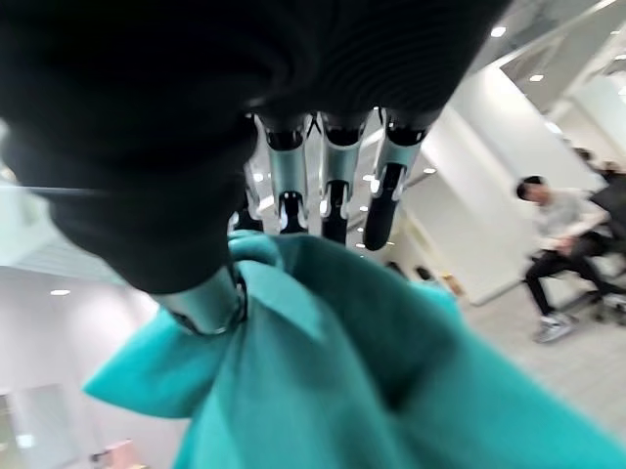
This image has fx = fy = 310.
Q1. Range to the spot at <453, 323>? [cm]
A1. About 9.1 centimetres.

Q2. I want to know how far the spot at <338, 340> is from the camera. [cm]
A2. About 8.4 centimetres.

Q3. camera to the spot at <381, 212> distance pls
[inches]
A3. About 6.2 inches.

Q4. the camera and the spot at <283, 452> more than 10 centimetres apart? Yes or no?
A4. No.

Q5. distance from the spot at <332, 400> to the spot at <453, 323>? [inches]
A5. About 1.7 inches.

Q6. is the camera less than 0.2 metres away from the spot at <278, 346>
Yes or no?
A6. Yes.

